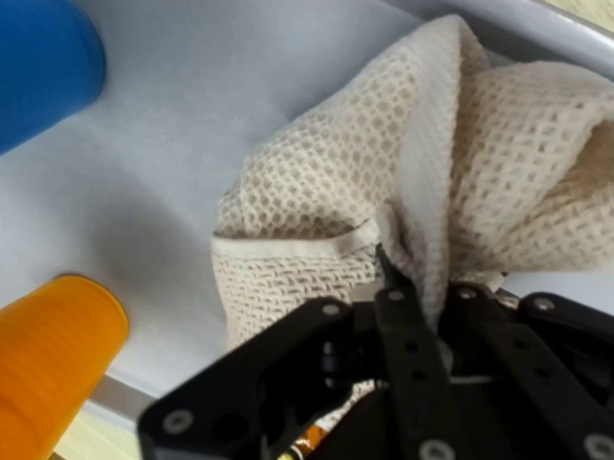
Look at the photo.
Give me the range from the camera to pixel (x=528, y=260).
14.5 cm
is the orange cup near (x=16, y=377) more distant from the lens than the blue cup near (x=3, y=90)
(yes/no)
Yes
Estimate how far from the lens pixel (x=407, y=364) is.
9.0 cm
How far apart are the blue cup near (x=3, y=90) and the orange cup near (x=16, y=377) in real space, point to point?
12.2 cm
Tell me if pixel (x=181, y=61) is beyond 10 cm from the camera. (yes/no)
Yes
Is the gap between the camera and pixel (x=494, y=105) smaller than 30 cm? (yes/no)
Yes
